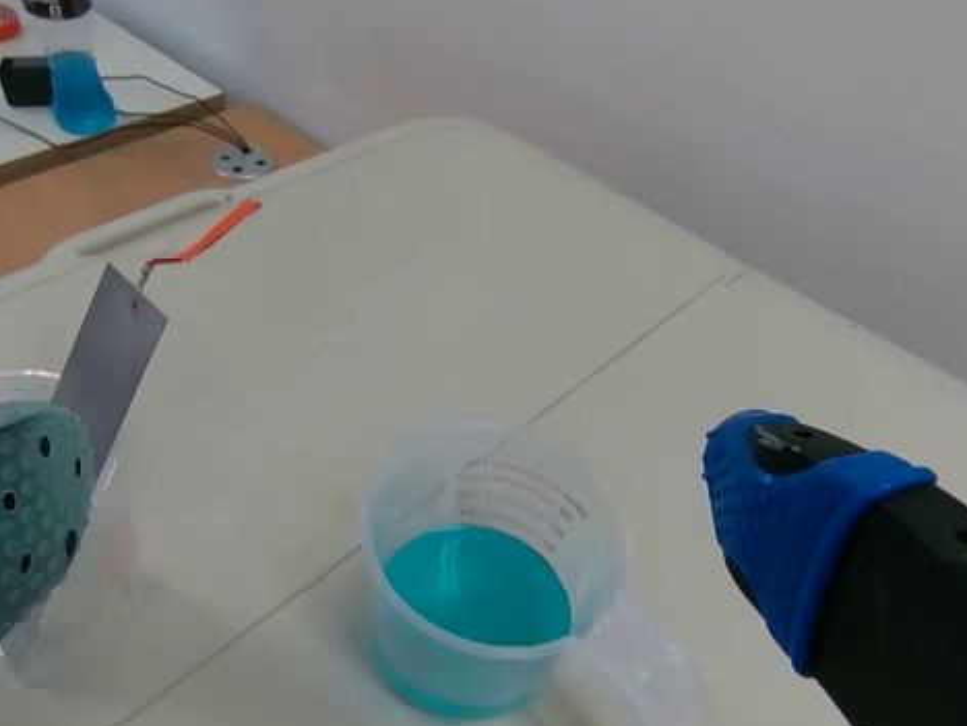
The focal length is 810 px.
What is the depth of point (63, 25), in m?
0.867
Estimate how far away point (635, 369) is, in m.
0.469
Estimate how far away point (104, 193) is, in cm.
88.8
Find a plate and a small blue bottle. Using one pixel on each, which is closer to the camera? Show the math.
Plate: pixel (108, 365), depth ~ 27.7 cm
Small blue bottle: pixel (73, 81), depth ~ 92.1 cm
Depths: 27.7 < 92.1
Closer: plate
